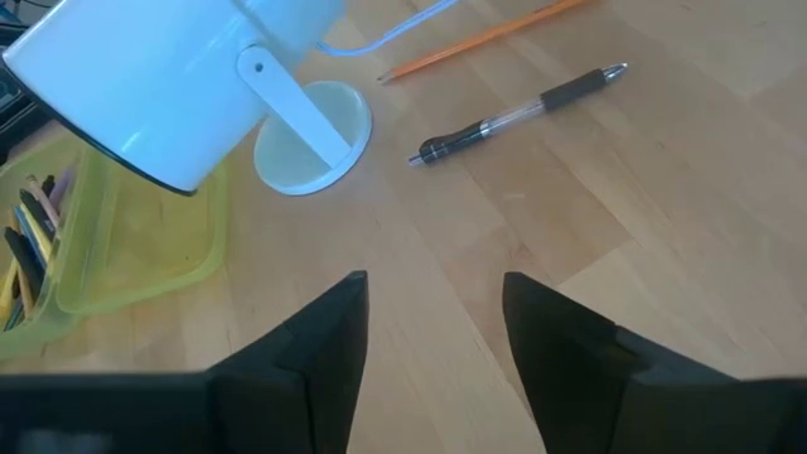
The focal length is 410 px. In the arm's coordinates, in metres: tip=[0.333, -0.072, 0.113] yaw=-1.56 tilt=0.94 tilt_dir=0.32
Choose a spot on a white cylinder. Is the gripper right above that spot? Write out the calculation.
White cylinder: pixel (124, 62)
Where the gripper would land: (515, 368)
Error right in the picture: about -0.136 m
Error up in the picture: about 0.119 m
Picture right, in the arm's axes = (cos(yaw), sin(yaw)) = (cos(-1.56), sin(-1.56)) = (0.011, -1.000)
Picture up, in the arm's axes = (-sin(yaw), cos(yaw)) = (1.000, 0.011)
Move = error right * picture right + error up * picture up = -0.136 * (0.011, -1.000) + 0.119 * (1.000, 0.011) = (0.118, 0.137) m
New position = tip + move = (0.333, -0.072) + (0.118, 0.137) = (0.451, 0.065) m
Distance to move = sqrt(0.118^2 + 0.137^2) = 0.181 m
Lined up (within 0.02 m)? 0.181 >= 0.02, so no
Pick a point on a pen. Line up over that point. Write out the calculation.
Pen: pixel (444, 145)
Where the gripper would land: (515, 368)
Error right in the picture: about -0.024 m
Error up in the picture: about 0.142 m
Picture right, in the arm's axes = (cos(yaw), sin(yaw)) = (cos(-1.56), sin(-1.56)) = (0.011, -1.000)
Picture up, in the arm's axes = (-sin(yaw), cos(yaw)) = (1.000, 0.011)
Move = error right * picture right + error up * picture up = -0.024 * (0.011, -1.000) + 0.142 * (1.000, 0.011) = (0.142, 0.026) m
New position = tip + move = (0.333, -0.072) + (0.142, 0.026) = (0.475, -0.046) m
Distance to move = sqrt(0.142^2 + 0.026^2) = 0.144 m
Lined up already (within 0.02 m)? 0.144 >= 0.02, so no
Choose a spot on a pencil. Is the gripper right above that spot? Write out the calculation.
Pencil: pixel (508, 29)
Where the gripper would land: (515, 368)
Error right in the picture: about 0.031 m
Error up in the picture: about 0.237 m
Picture right, in the arm's axes = (cos(yaw), sin(yaw)) = (cos(-1.56), sin(-1.56)) = (0.011, -1.000)
Picture up, in the arm's axes = (-sin(yaw), cos(yaw)) = (1.000, 0.011)
Move = error right * picture right + error up * picture up = 0.031 * (0.011, -1.000) + 0.237 * (1.000, 0.011) = (0.237, -0.028) m
New position = tip + move = (0.333, -0.072) + (0.237, -0.028) = (0.570, -0.100) m
Distance to move = sqrt(0.237^2 + (-0.028)^2) = 0.239 m
Lined up (within 0.02 m)? 0.239 >= 0.02, so no
